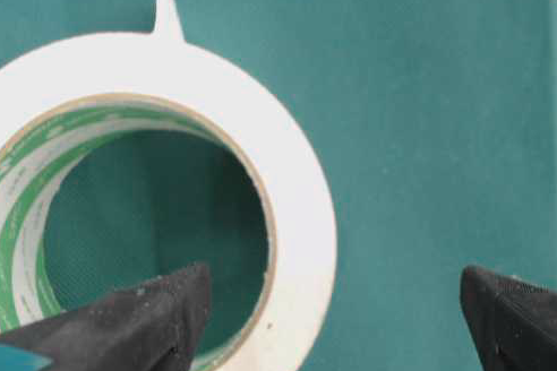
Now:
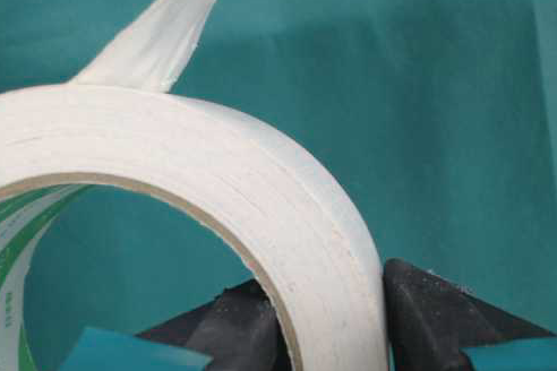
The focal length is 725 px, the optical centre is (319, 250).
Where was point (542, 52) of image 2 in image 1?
out of view
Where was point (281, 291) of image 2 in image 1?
moved
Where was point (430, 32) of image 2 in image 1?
out of view
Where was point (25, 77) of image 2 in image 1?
out of view
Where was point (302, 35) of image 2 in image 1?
out of view
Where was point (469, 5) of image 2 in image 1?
out of view
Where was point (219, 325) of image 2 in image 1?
on the gripper
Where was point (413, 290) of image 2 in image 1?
on the gripper
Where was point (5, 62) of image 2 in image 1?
out of view
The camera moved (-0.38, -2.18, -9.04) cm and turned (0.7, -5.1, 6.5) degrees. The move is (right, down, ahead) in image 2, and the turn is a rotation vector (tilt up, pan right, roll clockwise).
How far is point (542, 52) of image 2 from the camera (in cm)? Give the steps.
Same point in image 1: out of view, so can't triangulate
Depth ≈ 31.7 cm
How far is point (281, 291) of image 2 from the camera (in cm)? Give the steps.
Same point in image 1: it moved, so can't triangulate
Depth ≈ 11.2 cm
